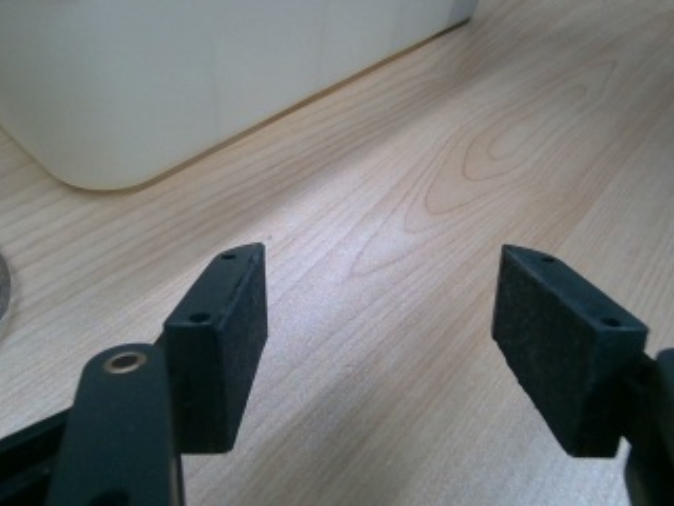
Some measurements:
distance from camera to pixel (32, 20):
114 millimeters
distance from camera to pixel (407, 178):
192 millimeters
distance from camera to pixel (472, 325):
148 millimeters
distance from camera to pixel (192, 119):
166 millimeters
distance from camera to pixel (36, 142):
152 millimeters
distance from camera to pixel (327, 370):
133 millimeters
